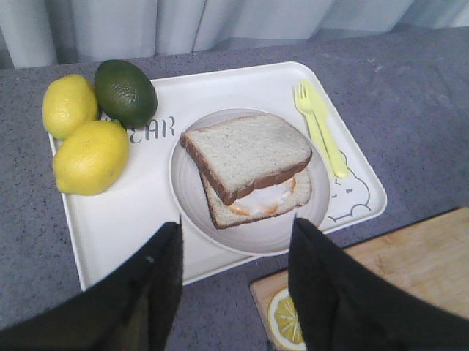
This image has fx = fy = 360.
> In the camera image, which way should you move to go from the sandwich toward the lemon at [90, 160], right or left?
left
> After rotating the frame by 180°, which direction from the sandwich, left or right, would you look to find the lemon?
right
